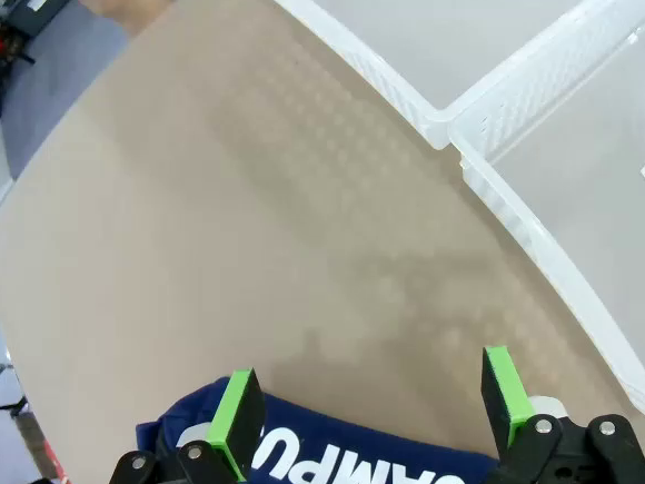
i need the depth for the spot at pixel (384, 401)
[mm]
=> Approx. 234 millimetres.
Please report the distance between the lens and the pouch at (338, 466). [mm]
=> Approx. 207 millimetres.
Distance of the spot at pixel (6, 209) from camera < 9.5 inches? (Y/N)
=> N.
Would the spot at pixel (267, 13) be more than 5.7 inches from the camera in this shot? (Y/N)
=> Y.
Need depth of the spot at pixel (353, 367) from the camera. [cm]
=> Approx. 24.2 centimetres.
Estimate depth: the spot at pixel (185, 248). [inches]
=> Approx. 11.1 inches.
